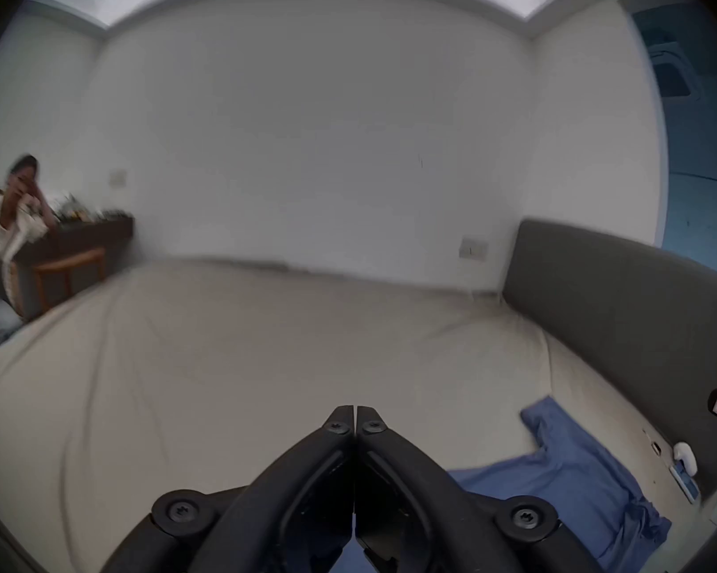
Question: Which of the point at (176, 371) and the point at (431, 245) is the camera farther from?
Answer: The point at (431, 245), by depth.

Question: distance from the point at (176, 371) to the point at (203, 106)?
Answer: That's roughly 1355 millimeters.

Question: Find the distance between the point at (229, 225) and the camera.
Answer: Around 1176 millimeters.

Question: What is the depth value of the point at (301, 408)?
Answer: That's 418 millimeters.

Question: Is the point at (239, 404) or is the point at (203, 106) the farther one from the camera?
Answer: It's the point at (203, 106).

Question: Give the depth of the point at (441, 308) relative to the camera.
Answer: 1039 millimeters or so.

